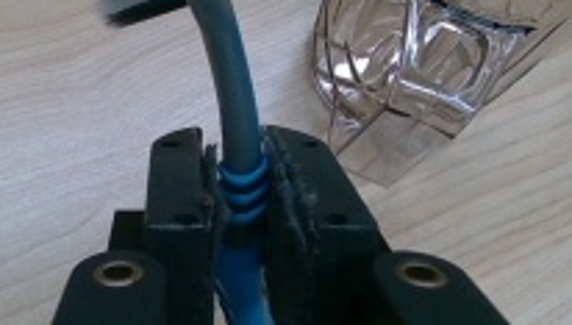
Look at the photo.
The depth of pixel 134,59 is 234mm.
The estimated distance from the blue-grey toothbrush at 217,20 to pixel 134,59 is 159mm.
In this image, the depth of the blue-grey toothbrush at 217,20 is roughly 84mm.
